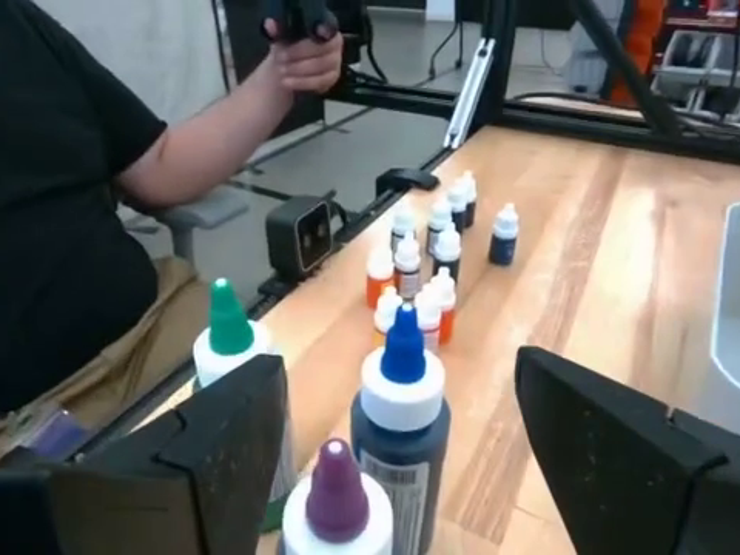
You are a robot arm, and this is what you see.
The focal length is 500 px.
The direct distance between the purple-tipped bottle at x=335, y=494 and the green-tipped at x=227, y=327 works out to 7.4 cm.
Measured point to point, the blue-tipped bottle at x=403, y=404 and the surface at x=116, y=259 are 57.9 cm apart.
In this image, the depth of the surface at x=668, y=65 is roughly 190.1 cm.
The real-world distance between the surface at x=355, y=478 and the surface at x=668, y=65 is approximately 227.1 cm.
